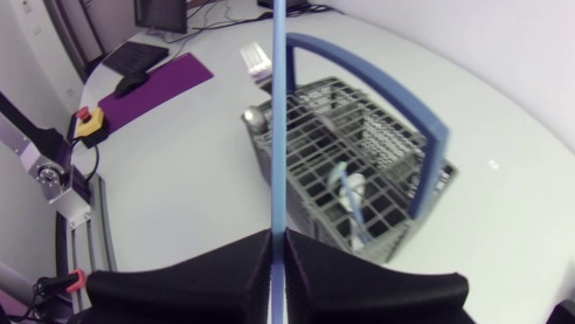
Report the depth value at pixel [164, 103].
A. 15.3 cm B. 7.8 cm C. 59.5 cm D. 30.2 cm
C

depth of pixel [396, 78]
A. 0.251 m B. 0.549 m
B

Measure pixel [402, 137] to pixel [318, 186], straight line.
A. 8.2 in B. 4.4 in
B

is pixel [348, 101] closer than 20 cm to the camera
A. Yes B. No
B

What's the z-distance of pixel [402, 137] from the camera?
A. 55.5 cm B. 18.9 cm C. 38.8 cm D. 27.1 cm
D

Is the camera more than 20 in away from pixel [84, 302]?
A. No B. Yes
A

